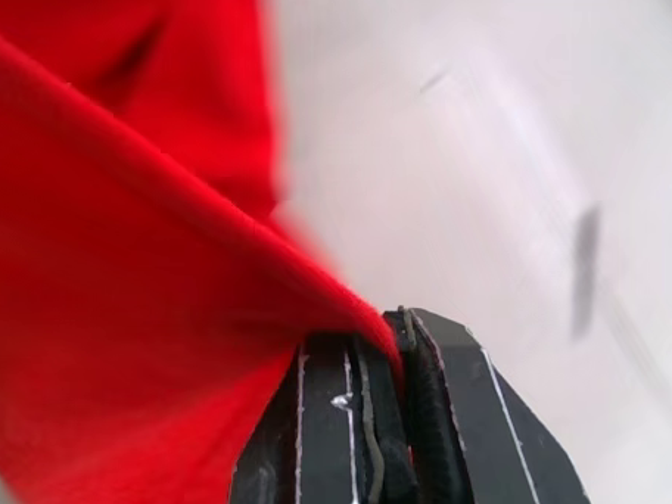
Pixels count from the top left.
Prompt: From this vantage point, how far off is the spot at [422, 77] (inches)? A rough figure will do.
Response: about 10 in

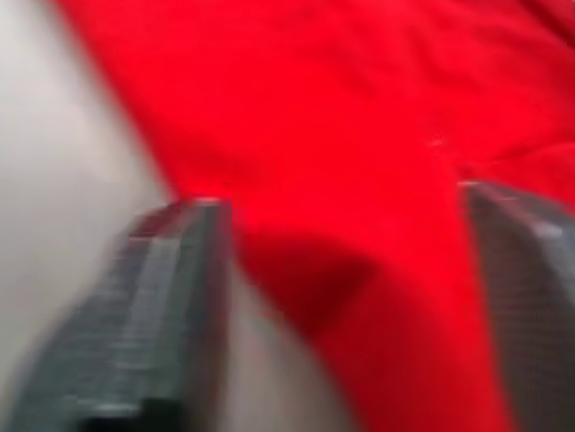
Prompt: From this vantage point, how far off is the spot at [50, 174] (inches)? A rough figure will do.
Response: about 5 in

